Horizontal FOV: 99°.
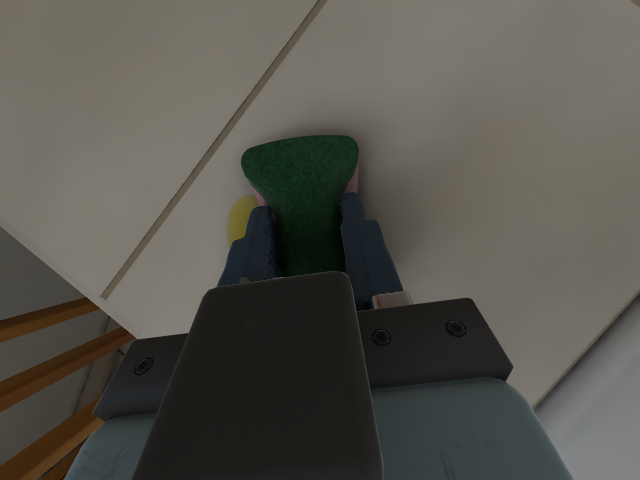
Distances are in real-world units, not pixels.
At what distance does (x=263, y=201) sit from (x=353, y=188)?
5.2 cm

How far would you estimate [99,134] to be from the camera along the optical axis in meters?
0.180

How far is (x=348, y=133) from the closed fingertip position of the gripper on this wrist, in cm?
6.1

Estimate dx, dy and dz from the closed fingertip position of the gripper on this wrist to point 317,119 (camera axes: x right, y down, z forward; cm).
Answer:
(0.5, -6.4, 1.4)

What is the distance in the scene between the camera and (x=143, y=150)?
0.179m

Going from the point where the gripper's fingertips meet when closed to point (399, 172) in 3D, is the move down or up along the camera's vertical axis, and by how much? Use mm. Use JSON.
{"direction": "up", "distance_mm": 30}

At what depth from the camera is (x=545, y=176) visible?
16.5cm

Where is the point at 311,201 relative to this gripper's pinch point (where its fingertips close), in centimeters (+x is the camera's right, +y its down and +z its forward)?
(0.2, -0.9, -1.4)

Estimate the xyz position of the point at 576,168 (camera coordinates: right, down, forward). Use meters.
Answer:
(0.153, -0.043, 0.163)

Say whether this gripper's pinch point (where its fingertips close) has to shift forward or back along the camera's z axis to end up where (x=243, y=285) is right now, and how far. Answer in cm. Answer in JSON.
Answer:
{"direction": "back", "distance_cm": 10.1}

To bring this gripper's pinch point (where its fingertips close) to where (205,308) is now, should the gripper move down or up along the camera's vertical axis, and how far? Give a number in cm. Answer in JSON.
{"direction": "down", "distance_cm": 2.5}

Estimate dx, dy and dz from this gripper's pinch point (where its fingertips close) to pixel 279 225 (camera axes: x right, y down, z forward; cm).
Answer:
(-1.5, 0.4, -1.0)

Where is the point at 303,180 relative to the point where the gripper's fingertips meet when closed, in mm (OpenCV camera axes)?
(-2, -20, -14)

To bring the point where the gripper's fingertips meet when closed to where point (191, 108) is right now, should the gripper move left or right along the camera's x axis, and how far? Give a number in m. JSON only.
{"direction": "left", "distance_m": 0.076}

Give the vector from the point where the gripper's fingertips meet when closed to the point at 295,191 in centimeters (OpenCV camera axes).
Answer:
(-0.6, -1.4, -1.4)

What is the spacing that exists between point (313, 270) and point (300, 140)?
6.9cm

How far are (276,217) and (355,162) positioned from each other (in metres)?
0.051

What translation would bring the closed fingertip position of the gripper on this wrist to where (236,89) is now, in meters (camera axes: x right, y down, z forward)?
(-0.047, -0.084, 0.016)

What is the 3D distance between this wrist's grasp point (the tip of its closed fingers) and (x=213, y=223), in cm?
6.6

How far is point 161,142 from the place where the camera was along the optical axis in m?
0.178
